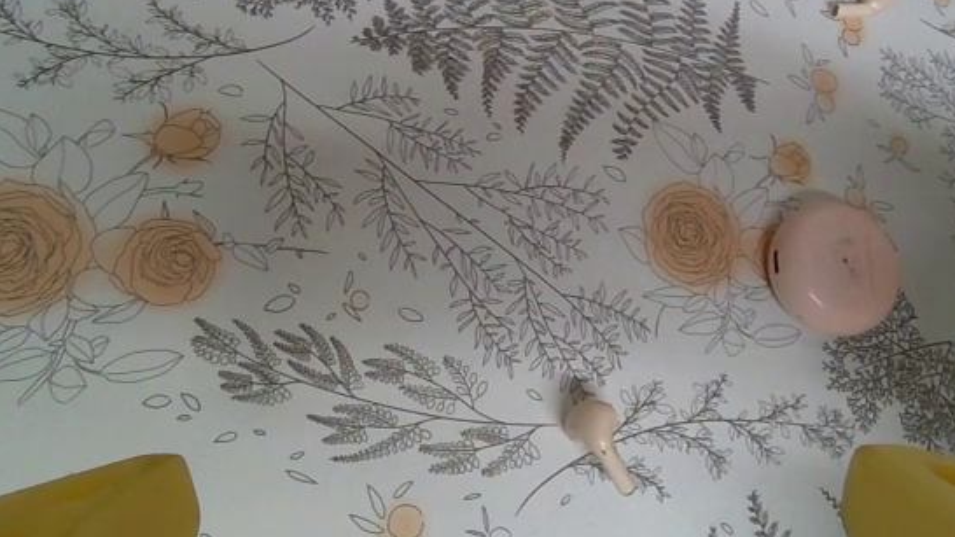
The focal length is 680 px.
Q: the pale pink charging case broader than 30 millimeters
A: yes
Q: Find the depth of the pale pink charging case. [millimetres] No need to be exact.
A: 241 millimeters
